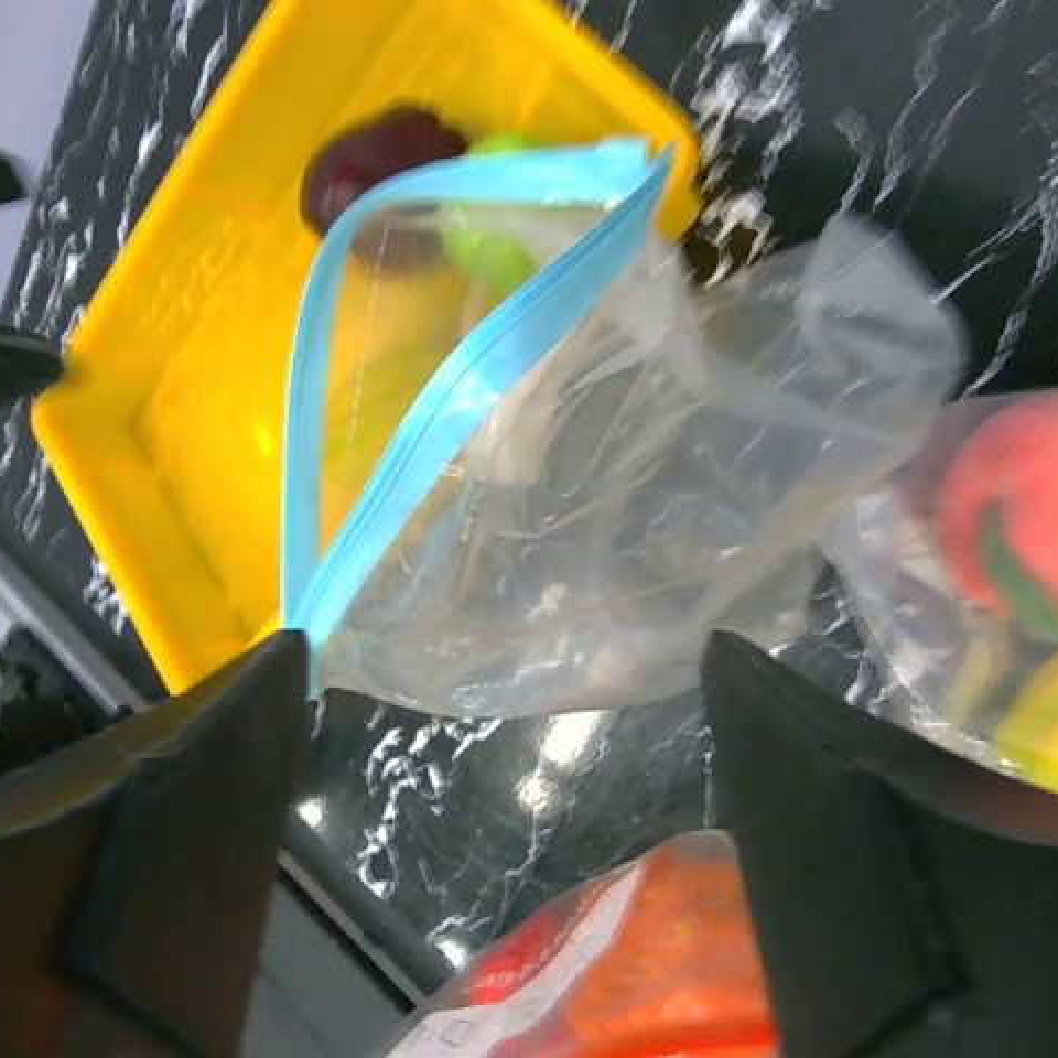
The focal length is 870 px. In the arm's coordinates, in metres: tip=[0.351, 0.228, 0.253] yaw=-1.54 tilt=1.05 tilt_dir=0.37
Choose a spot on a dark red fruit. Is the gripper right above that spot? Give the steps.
Dark red fruit: pixel (404, 137)
Where the gripper would land: (808, 628)
Error right in the image ≈ -0.156 m
Error up in the image ≈ 0.225 m
Image right, in the arm's axes = (cos(yaw), sin(yaw)) = (cos(-1.54), sin(-1.54)) = (0.031, -1.000)
Image up, in the arm's axes = (-sin(yaw), cos(yaw)) = (1.000, 0.031)
Move = error right * image right + error up * image up = -0.156 * (0.031, -1.000) + 0.225 * (1.000, 0.031) = (0.220, 0.163) m
Goal = tip + move = (0.351, 0.228) + (0.220, 0.163) = (0.571, 0.391) m
Length of the move = sqrt(0.220^2 + 0.163^2) = 0.274 m
Lined up (within 0.02 m)? 0.274 >= 0.02, so no
